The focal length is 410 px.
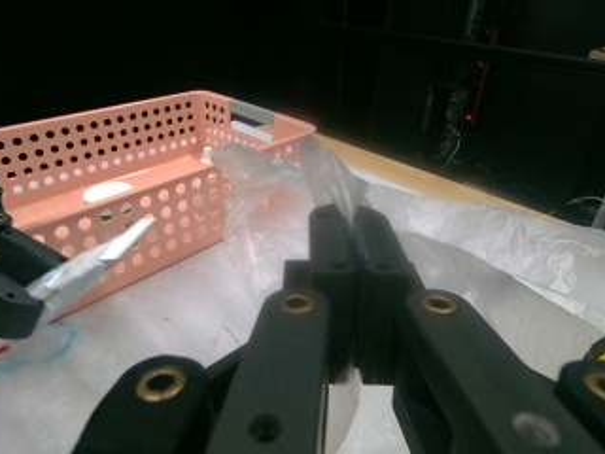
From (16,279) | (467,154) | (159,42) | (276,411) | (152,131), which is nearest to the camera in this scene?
(276,411)

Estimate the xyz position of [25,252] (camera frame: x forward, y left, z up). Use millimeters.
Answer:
(191, 127, -12)

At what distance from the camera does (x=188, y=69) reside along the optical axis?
1286 mm

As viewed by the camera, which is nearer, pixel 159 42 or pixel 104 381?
pixel 104 381

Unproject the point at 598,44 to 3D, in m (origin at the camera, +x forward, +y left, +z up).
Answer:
(1.552, -1.144, 0.706)

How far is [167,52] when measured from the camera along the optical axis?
121.6 cm

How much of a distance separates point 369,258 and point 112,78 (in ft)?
4.08

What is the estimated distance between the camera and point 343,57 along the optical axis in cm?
148.9

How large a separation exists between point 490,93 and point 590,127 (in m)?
0.46

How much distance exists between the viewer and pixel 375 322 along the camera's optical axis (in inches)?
3.16

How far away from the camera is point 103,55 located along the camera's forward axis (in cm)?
109.1

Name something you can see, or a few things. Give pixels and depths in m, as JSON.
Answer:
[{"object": "bag", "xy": [328, 180], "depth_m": 0.135}, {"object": "small red light", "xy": [469, 116], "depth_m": 1.880}]

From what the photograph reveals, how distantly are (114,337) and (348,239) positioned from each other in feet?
0.80

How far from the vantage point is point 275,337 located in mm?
64

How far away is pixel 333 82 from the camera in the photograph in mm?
1560

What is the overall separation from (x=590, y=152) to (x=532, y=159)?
23.4 cm

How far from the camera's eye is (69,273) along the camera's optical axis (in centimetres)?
16.7

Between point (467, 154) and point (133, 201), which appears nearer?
point (133, 201)
